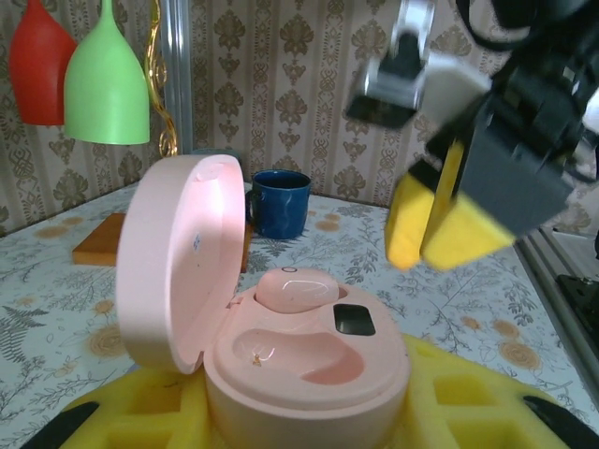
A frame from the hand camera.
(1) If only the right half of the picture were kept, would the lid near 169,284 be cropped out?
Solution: Yes.
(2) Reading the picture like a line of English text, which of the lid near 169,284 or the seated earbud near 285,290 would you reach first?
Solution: The lid.
